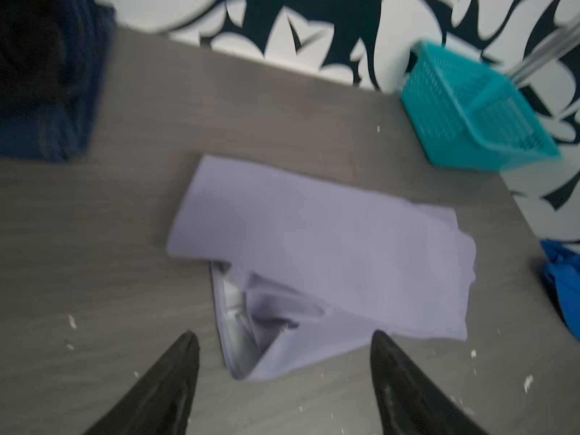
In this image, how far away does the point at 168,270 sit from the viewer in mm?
239

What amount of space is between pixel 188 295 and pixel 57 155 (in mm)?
181

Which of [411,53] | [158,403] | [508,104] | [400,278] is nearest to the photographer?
[158,403]

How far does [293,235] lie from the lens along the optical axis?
11.40 inches

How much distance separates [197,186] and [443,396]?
269mm

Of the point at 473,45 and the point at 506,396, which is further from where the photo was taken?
the point at 473,45

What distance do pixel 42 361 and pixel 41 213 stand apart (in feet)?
0.387

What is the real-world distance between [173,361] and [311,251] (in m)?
0.220

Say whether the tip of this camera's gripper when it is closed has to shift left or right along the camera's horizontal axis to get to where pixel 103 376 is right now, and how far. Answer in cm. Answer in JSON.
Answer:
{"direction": "left", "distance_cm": 14.6}

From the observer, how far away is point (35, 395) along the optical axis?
0.172 m

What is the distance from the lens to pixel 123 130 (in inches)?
10.78

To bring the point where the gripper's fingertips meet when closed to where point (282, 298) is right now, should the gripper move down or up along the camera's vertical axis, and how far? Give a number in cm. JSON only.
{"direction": "down", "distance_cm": 3.2}

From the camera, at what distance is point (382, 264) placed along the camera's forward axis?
0.323m

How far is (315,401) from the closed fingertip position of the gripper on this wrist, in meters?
0.204

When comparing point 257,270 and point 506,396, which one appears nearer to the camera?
point 257,270

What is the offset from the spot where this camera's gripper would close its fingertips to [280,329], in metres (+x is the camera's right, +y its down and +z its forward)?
(-0.005, 0.056, 0.149)

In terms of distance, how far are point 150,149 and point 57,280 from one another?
6.05 inches

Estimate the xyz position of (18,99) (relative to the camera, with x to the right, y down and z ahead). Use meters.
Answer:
(-0.233, -0.094, 0.194)

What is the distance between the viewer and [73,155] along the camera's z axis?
239 mm

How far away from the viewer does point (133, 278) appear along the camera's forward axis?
224 millimetres

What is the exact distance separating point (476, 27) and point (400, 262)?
1.788 ft

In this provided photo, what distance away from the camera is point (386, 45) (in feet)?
1.687

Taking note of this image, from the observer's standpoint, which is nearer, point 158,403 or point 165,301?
point 158,403

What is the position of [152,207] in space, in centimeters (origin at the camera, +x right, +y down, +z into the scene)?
(-14.9, -1.1, 25.5)

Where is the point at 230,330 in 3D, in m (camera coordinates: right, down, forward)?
(-0.060, 0.105, 0.242)

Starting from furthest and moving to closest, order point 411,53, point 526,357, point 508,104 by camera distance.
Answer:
point 508,104 > point 411,53 > point 526,357

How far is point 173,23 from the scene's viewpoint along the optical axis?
0.377 metres
